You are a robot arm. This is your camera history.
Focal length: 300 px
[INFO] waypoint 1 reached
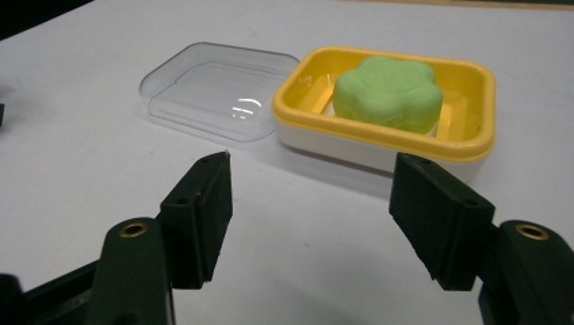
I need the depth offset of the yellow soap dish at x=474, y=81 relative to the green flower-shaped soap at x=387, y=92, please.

About 27 mm

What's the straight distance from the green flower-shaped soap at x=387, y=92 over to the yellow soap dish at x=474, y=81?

About 74 mm

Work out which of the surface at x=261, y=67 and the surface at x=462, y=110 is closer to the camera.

The surface at x=462, y=110

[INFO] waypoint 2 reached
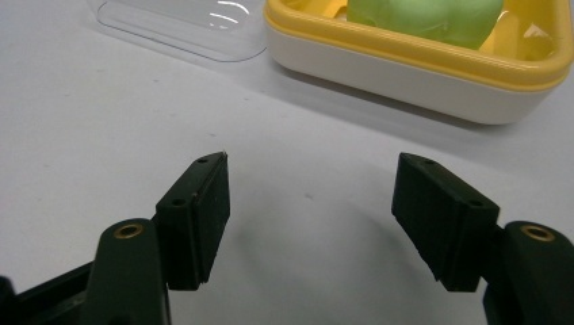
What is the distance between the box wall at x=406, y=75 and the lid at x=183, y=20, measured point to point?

About 148 mm

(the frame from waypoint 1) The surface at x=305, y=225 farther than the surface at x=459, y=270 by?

About 95 mm

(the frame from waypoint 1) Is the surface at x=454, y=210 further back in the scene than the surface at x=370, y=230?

No

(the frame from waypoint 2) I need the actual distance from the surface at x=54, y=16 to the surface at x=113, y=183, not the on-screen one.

About 155 mm

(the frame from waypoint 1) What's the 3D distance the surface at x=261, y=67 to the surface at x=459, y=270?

About 263 mm

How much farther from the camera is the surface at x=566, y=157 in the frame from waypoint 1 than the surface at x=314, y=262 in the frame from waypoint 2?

77 mm

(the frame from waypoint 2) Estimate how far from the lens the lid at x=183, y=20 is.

About 192 mm

